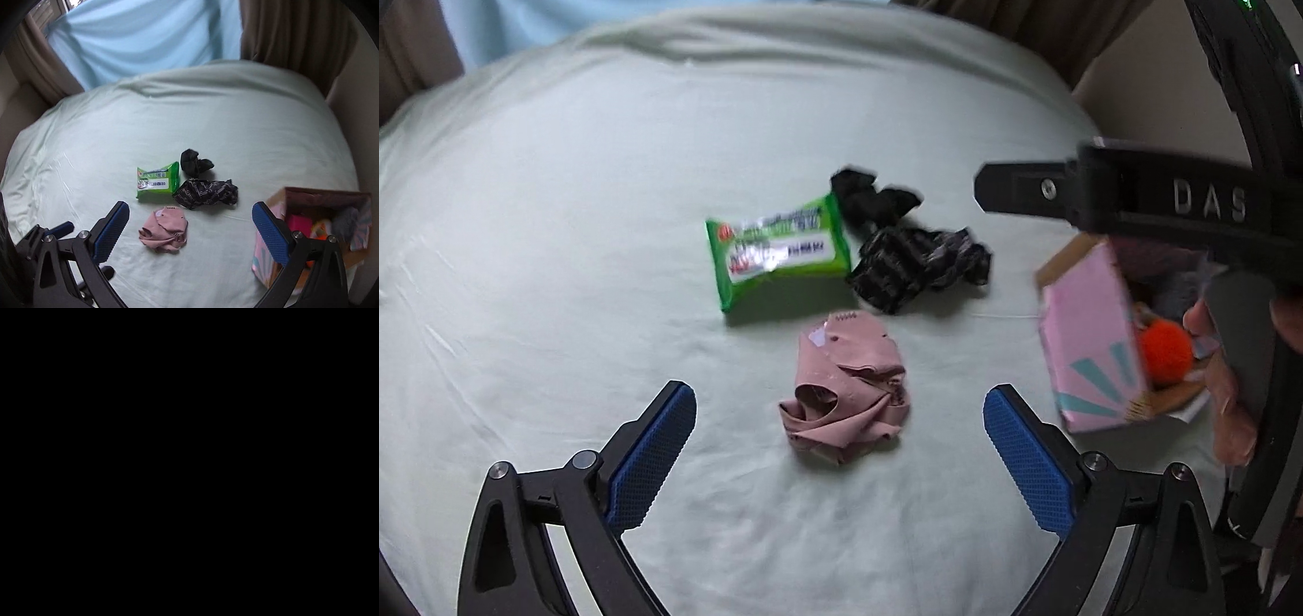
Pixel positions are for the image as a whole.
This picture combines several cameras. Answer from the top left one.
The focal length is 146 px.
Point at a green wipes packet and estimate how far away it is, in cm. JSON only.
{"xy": [157, 181], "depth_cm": 30.1}
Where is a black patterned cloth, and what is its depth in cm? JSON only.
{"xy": [207, 193], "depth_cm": 26.5}
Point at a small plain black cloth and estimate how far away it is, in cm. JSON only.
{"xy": [195, 162], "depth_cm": 31.3}
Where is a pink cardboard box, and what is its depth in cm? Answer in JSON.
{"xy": [263, 252], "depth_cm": 18.4}
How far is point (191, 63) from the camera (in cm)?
71.6
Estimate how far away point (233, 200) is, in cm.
27.2
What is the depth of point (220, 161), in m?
0.331
